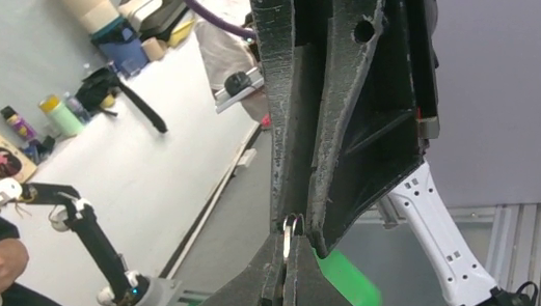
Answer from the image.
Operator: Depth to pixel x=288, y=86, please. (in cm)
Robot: about 17.0 centimetres
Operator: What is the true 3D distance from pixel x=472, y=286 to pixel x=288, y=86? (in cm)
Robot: about 47.6 centimetres
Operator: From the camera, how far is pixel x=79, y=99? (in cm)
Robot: about 257.6 centimetres
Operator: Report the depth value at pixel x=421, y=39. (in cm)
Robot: about 18.4 centimetres
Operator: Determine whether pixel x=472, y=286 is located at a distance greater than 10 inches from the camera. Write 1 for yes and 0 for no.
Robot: 1
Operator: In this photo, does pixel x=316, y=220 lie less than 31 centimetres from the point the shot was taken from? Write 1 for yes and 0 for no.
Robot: 1
